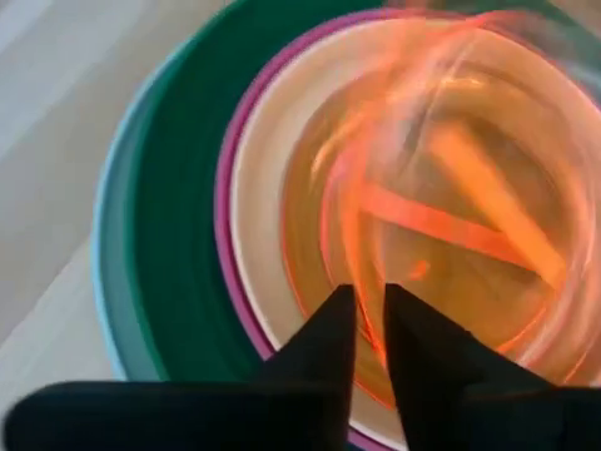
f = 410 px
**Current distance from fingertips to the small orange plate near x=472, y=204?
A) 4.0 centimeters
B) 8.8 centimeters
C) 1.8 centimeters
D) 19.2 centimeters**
B)

